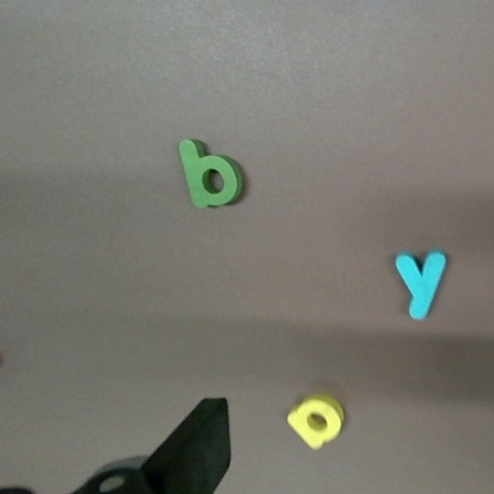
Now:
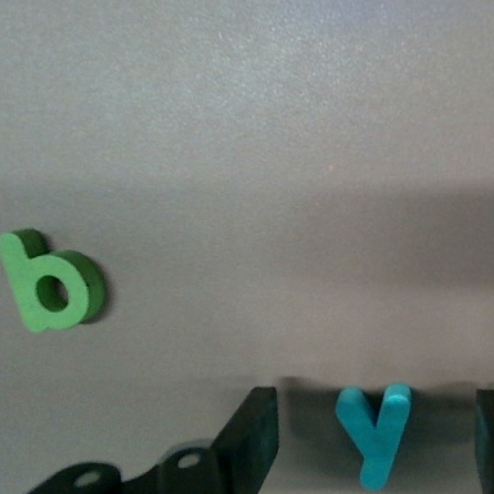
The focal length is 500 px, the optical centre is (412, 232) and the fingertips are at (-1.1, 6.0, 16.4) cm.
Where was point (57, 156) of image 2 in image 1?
[216, 91]
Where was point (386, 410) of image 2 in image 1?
[429, 263]
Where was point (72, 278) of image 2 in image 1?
[227, 171]
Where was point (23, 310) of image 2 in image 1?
[193, 192]
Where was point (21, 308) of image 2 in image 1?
[191, 190]
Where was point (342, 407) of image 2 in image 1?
[401, 261]
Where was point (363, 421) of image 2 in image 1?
[413, 271]
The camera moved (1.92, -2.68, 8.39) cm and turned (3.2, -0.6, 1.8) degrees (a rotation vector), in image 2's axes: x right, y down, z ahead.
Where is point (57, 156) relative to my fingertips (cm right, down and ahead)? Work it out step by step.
In image 1: (216, 91)
Lens distortion: small
Without the rotation = (216, 91) rotated by (-3.2, 0.6, -1.8) degrees = (221, 127)
Shift in x = 221 − 57 = 164 px
Pixels from centre = 221 − 412 = -191 px
Depth = (focal length × move right − pixels from centre × move ahead) / shift = (500 × 1.92 − (-191) × 8.39) / 164 = (960 − (-1602.49)) / 164 = 2562.49 / 164 = 15.6 cm
Right of the camera = (x − centre x) × depth / focal length = (57 − 412) × 15.6 / 500 = -11.1 cm
Down from the camera = (y − centre y) × depth / focal length = (156 − 232) × 15.6 / 500 = -2.4 cm
From the fingertips = (right, down, depth) − fingertips = (-11.1, -2.4, 15.6) − (-1.1, 6.0, 16.4) = (-10.0, -8.4, -0.8) cm
Between the fingers? no
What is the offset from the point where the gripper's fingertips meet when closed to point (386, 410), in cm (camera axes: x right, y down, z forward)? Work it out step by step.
In image 1: (429, 263)
Lens distortion: small
Without the rotation = (429, 263) rotated by (-3.2, 0.6, -1.8) degrees = (436, 291)
Shift in y = 291 − 410 = -119 px
Pixels from centre = 291 − 232 = 59 px
Depth = (focal length × move down − pixels from centre × move ahead) / shift = (500 × (-2.68) − 59 × 8.39) / (-119) = (-1340 − 495.01) / (-119) = -1835.01 / (-119) = 15.4 cm
Right of the camera = (x − centre x) × depth / focal length = (386 − 412) × 15.4 / 500 = -0.8 cm
Down from the camera = (y − centre y) × depth / focal length = (410 − 232) × 15.4 / 500 = 5.5 cm
From the fingertips = (right, down, depth) − fingertips = (-0.8, 5.5, 15.4) − (-1.1, 6.0, 16.4) = (0.3, -0.5, -1.0) cm
Between the fingers? yes
